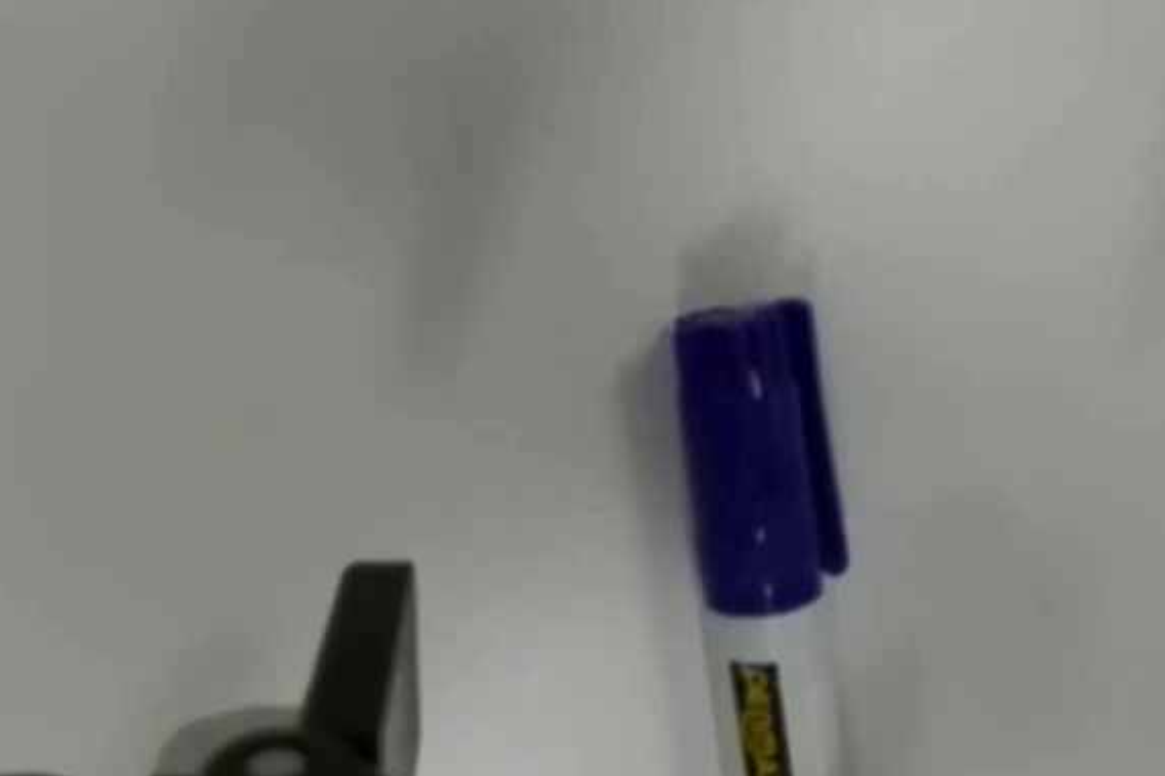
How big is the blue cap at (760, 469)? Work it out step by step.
True span: about 4.0 cm
Opposite edges: (737, 307), (781, 613)
Apparent span = sqrt((781 - 737)^2 + (613 - 307)^2) = 309 px
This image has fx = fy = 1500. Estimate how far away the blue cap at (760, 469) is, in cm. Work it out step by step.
Depth = focal length * true span / apparent span = 1500 * 4.0 / 309 = 19.4 cm
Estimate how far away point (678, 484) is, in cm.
20.3
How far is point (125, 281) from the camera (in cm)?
19.2
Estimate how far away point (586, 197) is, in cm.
19.3
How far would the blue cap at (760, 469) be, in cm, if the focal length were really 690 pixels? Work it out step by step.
Depth = focal length * true span / apparent span = 690 * 4.0 / 309 = 8.9 cm
